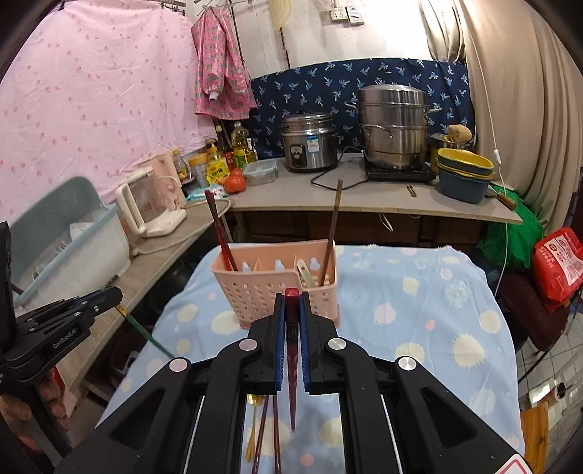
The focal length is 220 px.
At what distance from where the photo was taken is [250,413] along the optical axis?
0.860 ft

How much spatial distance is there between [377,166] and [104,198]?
1054 mm

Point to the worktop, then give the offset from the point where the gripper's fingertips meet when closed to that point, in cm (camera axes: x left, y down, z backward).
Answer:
[418, 314], offset (-22.2, 8.6, -21.6)

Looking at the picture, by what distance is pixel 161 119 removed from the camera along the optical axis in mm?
810

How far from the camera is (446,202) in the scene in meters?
0.615

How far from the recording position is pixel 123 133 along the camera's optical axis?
0.628m

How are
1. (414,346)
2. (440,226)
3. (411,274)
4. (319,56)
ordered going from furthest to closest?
(319,56) → (440,226) → (411,274) → (414,346)

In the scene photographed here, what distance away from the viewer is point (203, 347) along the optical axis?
37.1 cm

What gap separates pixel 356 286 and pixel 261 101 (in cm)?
113.6

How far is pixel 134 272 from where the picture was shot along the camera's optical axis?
0.509 m

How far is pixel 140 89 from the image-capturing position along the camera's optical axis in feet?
2.085

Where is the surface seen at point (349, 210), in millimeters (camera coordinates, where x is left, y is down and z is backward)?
(-173, -108, -677)

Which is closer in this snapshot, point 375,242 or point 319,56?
point 375,242

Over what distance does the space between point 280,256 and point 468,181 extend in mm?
643

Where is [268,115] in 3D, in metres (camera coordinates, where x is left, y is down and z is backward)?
(0.141, -0.734, -1.129)

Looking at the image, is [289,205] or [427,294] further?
[289,205]

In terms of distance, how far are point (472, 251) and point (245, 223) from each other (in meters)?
0.995

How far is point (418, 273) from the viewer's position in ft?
1.337
